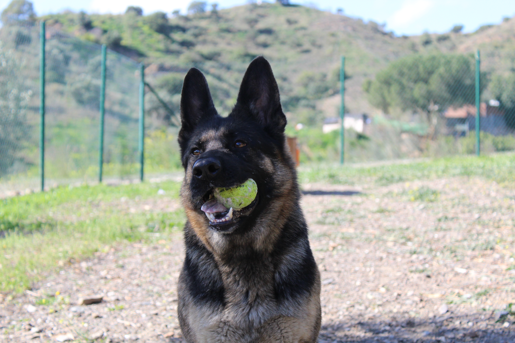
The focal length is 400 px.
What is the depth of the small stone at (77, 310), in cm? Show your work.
Endpoints: (70, 307), (84, 311)
True size ≈ 13.1 cm
Size in pixels = √((84 − 70)² + (311 − 307)²) = 15 px
Depth = focal length × true size / size in pixels = 400 × 13.1 / 15 = 349.3 cm
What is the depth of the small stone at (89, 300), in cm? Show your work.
Endpoints: (78, 301), (102, 299)
True size ≈ 23.2 cm
Size in pixels = √((102 − 78)² + (301 − 299)²) = 24 px
Depth = focal length × true size / size in pixels = 400 × 23.2 / 24 = 386.7 cm
